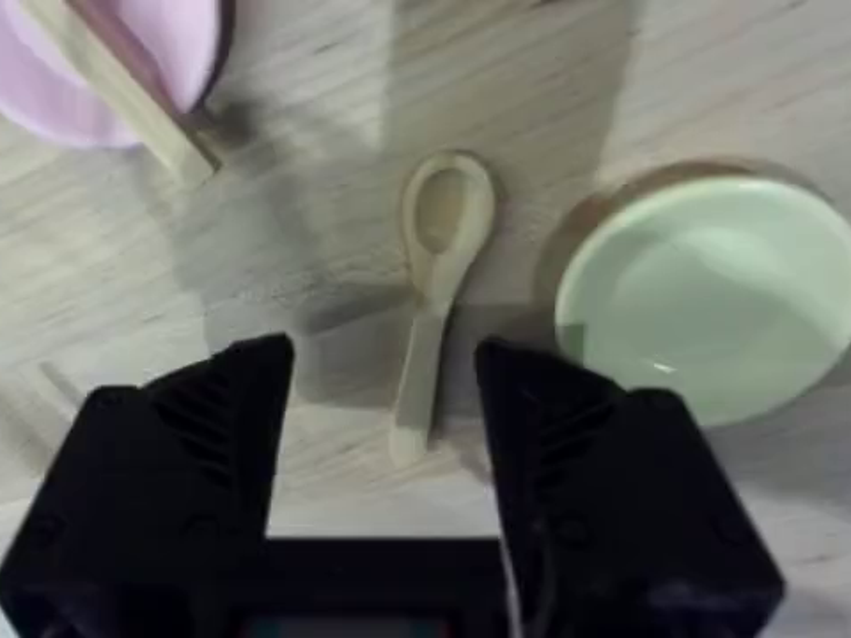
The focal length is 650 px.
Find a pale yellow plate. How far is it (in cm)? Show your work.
Position in the image: (711, 293)
Endpoints: (596, 226), (844, 352)
Size in pixels = √((844 - 596)² + (352 - 226)²) = 278 px
Real size ≈ 7.8 cm
Distance = focal length · real size / size in pixels = 650 · 7.8 / 278 = 18.2 cm
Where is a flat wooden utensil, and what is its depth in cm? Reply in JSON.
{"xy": [124, 80], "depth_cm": 16.5}
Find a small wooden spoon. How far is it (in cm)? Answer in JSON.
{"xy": [433, 286], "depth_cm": 19.7}
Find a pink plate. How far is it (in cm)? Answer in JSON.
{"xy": [31, 85], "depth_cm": 17.8}
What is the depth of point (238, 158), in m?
0.187
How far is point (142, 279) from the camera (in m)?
0.212
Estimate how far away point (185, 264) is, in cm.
20.7
